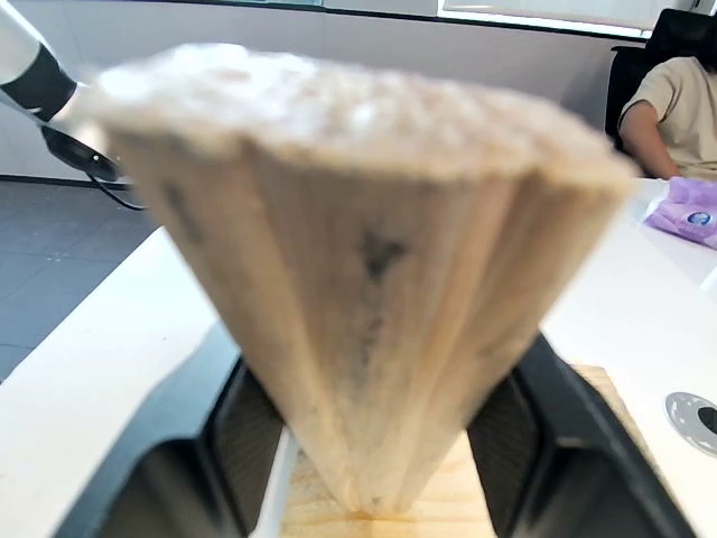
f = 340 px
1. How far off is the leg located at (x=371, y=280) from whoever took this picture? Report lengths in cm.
Close to 5.0 centimetres.
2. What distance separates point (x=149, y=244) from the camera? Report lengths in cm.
Looks like 42.1 centimetres.
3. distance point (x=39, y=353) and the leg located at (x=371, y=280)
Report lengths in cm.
Roughly 37.0 centimetres in a straight line.
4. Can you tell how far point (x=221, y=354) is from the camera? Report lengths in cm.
Maybe 6.3 centimetres.
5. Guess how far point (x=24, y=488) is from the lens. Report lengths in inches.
About 8.2 inches.
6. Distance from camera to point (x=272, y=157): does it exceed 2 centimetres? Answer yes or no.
Yes
